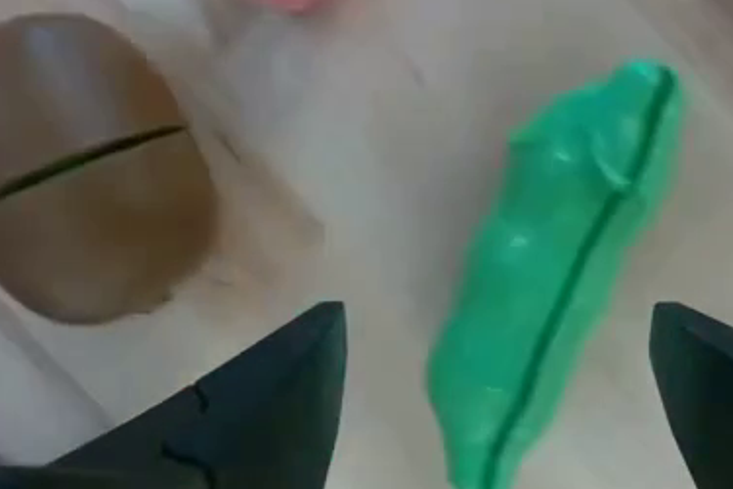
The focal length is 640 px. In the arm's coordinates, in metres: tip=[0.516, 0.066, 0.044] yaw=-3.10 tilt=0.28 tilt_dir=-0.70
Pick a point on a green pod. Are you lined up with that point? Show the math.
Green pod: pixel (556, 306)
Going straight down, the gripper lands at: (528, 303)
Gap right in the image ~ 0.006 m
Gap up in the image ~ 0.000 m
Image right, in the arm's axes = (cos(yaw), sin(yaw)) = (cos(-3.10), sin(-3.10)) = (-0.999, -0.042)
Image up, in the arm's axes = (-sin(yaw), cos(yaw)) = (0.042, -0.999)
Move = gap right * image right + gap up * image up = 0.006 * (-0.999, -0.042) + 0.000 * (0.042, -0.999) = (-0.006, 0.000) m
Target = tip + move = (0.516, 0.066) + (-0.006, 0.000) = (0.510, 0.066) m
Distance to move = sqrt((-0.006)**2 + 0.000**2) = 0.006 m
Lined up (within 0.02 m)? 0.006 < 0.02, so yes
